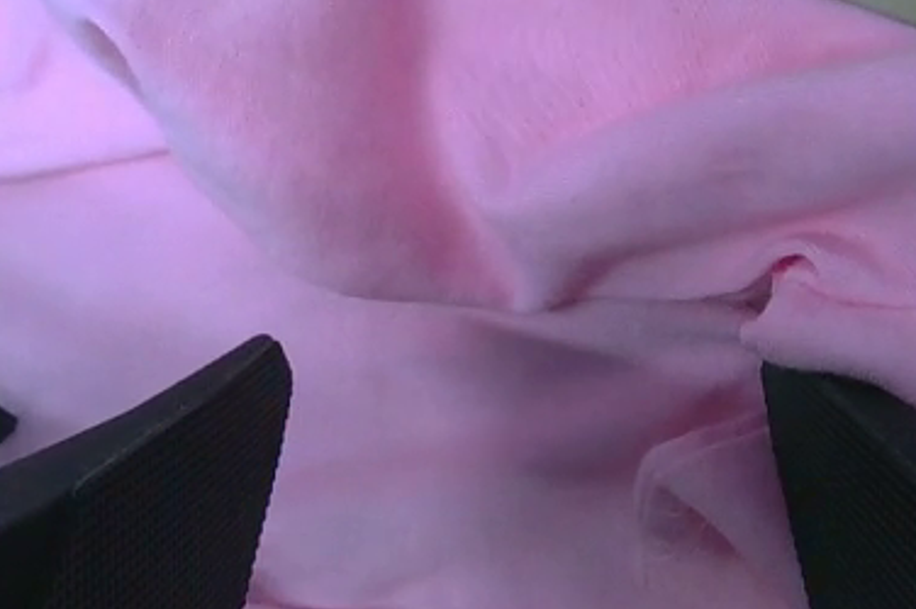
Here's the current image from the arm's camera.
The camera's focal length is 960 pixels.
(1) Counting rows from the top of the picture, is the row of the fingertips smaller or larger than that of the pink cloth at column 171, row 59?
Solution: larger
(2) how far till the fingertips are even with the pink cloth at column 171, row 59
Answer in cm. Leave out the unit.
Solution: 4.3
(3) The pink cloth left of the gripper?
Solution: yes
